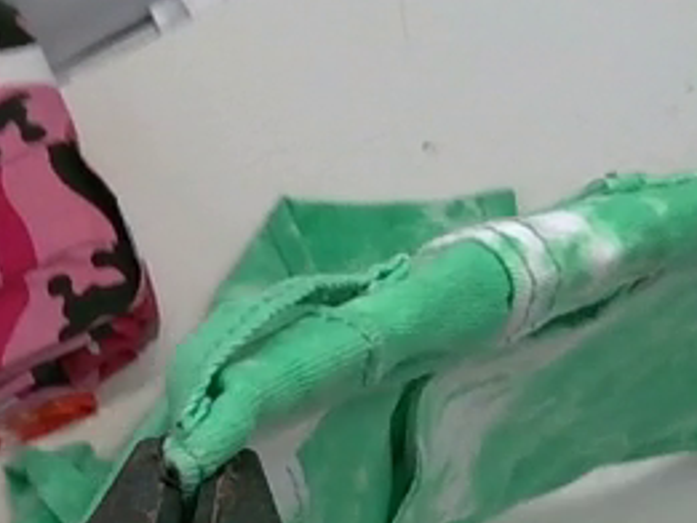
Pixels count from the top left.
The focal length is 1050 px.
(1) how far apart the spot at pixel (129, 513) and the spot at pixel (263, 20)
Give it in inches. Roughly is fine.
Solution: That's roughly 24 in.
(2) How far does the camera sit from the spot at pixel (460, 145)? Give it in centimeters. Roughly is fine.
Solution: 63 cm or so.
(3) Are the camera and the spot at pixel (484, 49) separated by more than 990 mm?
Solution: no
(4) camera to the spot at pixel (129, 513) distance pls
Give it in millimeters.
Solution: It's about 110 mm away.
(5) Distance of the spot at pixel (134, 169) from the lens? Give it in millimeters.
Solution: It's about 643 mm away.
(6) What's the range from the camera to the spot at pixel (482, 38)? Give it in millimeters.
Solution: Roughly 663 mm from the viewpoint.
